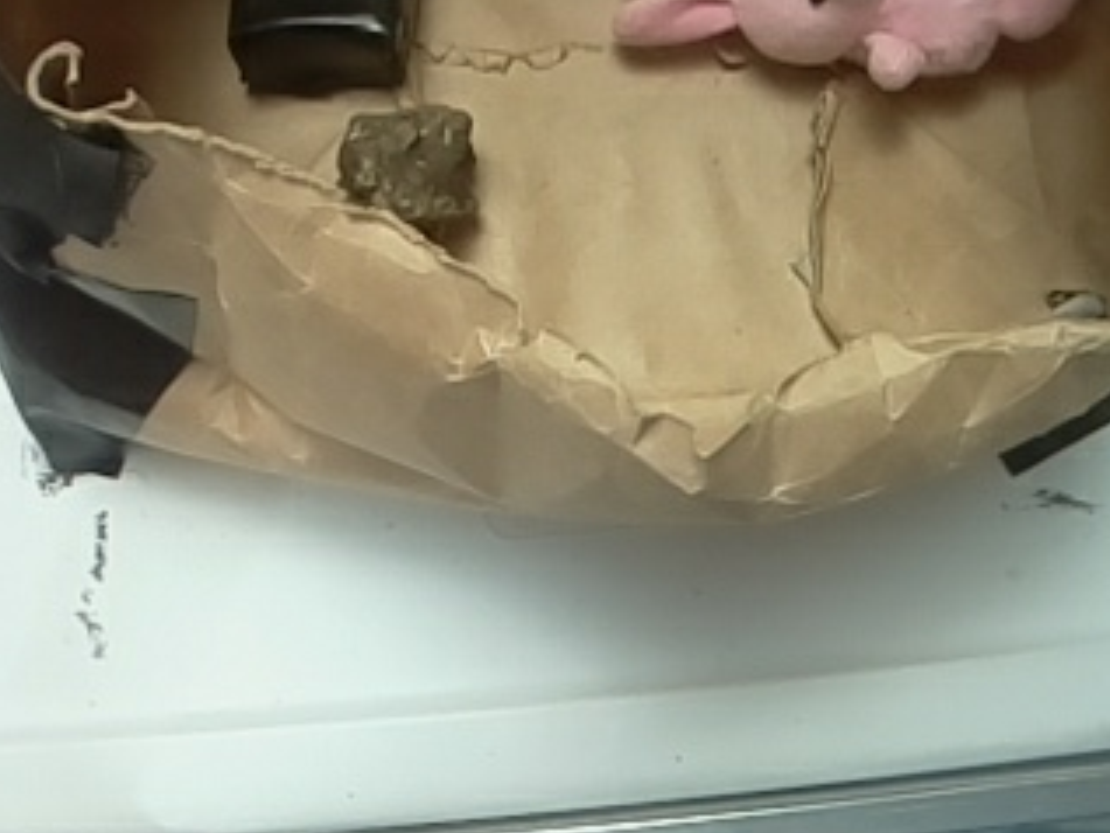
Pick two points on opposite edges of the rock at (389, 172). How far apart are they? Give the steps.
Real span ≈ 3.1 cm
Opposite edges: (340, 175), (473, 167)
Apparent span = √((473 − 340)² + (175 − 167)²) = 133 px
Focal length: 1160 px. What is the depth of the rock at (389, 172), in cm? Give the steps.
Distance from the camera = focal length × real span ÷ apparent span = 1160 × 3.1 ÷ 133 = 27.0 cm
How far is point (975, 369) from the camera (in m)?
0.17
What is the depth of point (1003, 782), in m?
0.28
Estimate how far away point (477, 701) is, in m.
0.28
